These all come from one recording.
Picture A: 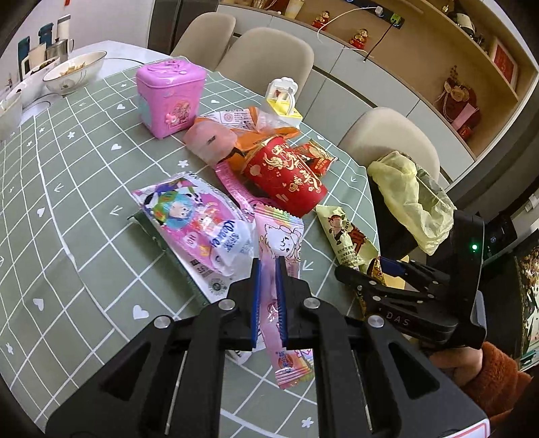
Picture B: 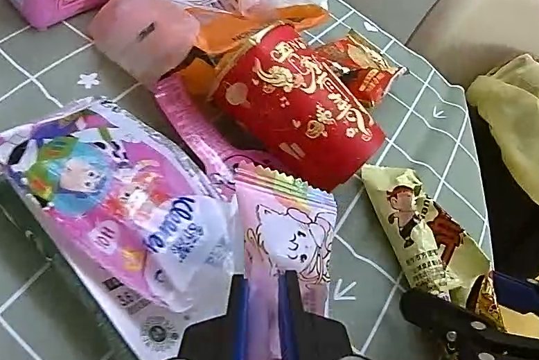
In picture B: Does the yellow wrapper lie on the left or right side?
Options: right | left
right
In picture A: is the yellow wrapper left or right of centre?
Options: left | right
right
